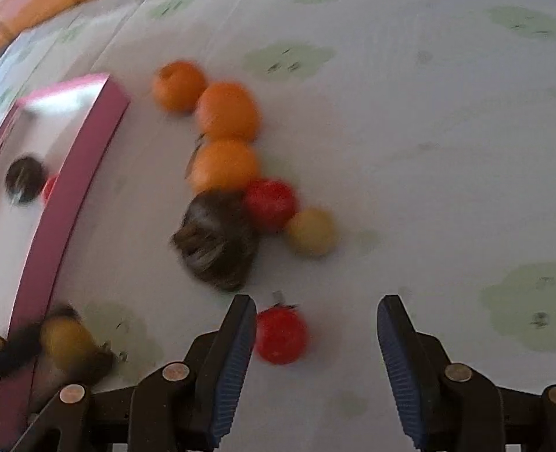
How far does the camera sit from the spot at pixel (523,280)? 0.141 metres
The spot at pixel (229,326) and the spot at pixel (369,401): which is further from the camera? The spot at pixel (369,401)
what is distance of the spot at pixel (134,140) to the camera 0.253 metres
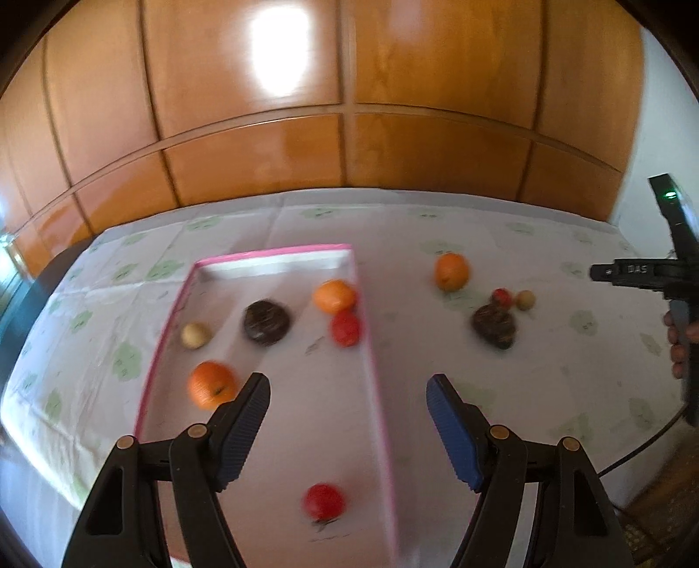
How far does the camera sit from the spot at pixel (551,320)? 0.260 metres
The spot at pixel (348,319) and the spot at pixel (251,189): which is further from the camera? The spot at pixel (251,189)
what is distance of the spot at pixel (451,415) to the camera 0.084 metres
